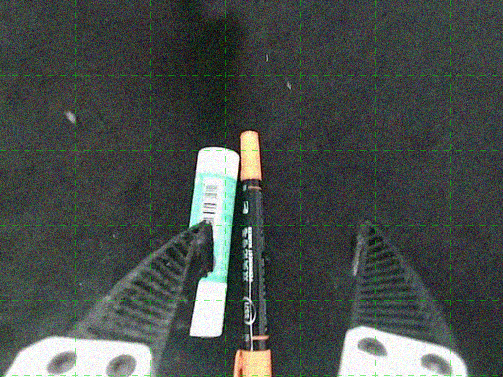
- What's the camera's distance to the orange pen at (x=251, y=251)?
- About 16.7 cm.
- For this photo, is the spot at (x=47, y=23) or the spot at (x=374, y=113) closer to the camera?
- The spot at (x=374, y=113).
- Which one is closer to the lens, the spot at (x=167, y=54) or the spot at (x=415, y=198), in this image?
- The spot at (x=415, y=198).
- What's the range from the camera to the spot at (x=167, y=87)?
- About 21.7 cm.
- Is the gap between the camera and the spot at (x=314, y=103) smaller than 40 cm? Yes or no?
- Yes.
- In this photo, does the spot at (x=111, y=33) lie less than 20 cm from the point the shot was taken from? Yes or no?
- No.
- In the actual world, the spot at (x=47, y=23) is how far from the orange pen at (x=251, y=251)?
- About 21.7 cm.
